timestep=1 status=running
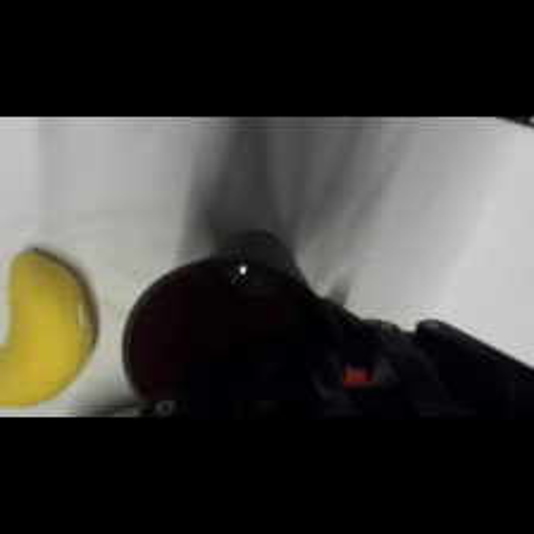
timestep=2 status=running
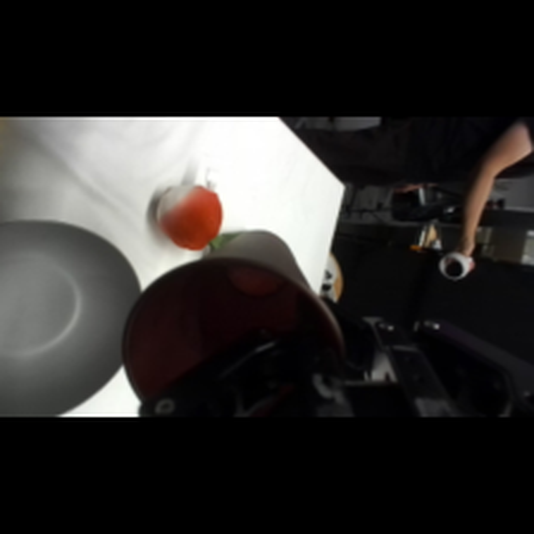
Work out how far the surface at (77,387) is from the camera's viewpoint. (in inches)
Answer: In this image, the depth of the surface at (77,387) is roughly 11.1 in.
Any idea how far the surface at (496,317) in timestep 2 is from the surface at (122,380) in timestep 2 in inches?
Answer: Measured point to point, the surface at (496,317) in timestep 2 and the surface at (122,380) in timestep 2 are 55.9 in apart.
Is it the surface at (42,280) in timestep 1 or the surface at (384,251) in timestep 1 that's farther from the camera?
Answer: Of the surface at (42,280) in timestep 1 and the surface at (384,251) in timestep 1, the more remote from the camera is the surface at (384,251) in timestep 1.
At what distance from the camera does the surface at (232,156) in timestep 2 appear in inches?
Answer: As far as I can tell, the surface at (232,156) in timestep 2 is 17.6 in from the camera.
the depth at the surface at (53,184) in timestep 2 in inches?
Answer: The surface at (53,184) in timestep 2 appears at a camera distance of 11.0 in.
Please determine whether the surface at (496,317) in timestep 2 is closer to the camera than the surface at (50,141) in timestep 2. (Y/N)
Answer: N.
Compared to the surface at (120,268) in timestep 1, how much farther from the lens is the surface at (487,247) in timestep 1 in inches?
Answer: Taking the surface at (120,268) in timestep 1 as the reference, the surface at (487,247) in timestep 1 is farther away by 1.6 in.
